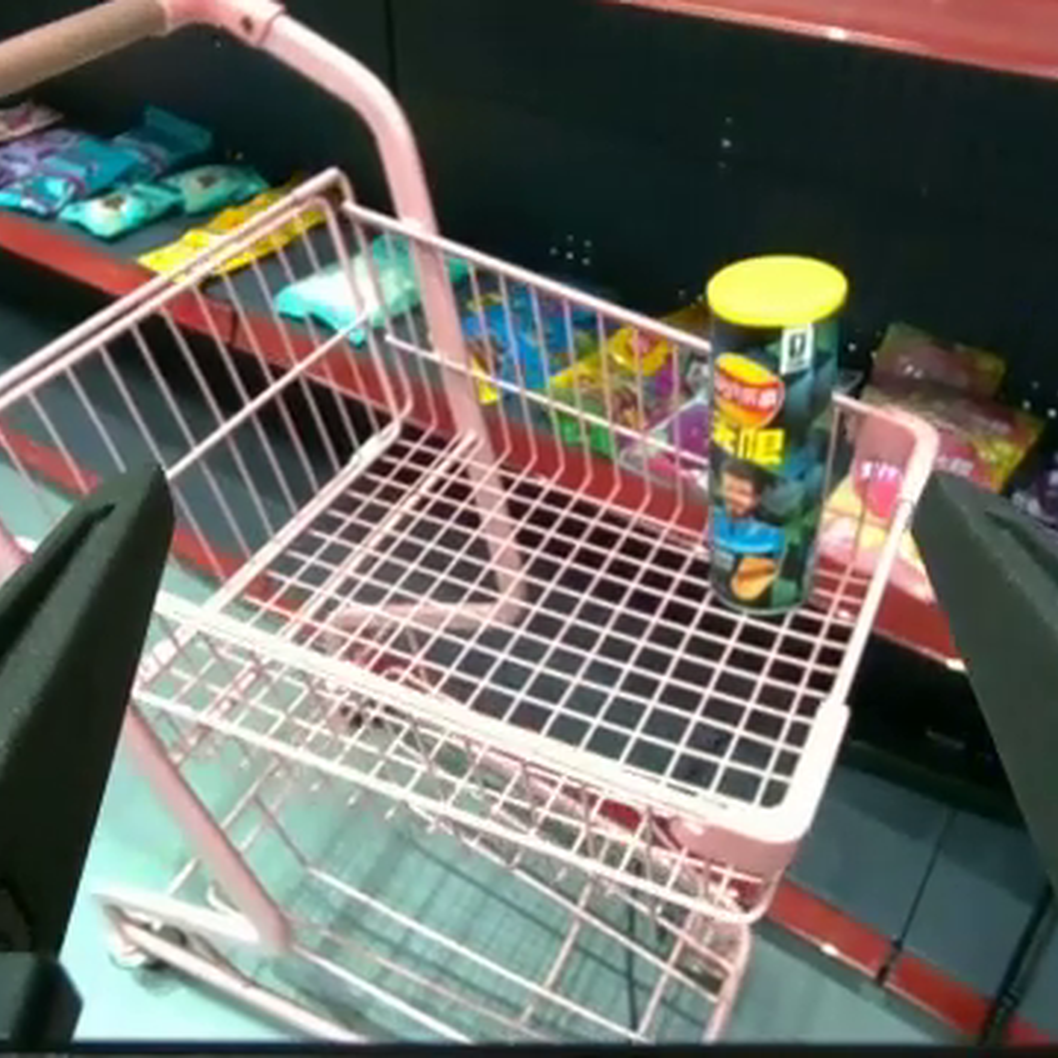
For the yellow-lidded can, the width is 2.7 in.
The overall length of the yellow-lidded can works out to 8.6 in.
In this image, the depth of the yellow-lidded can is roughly 20.6 in.
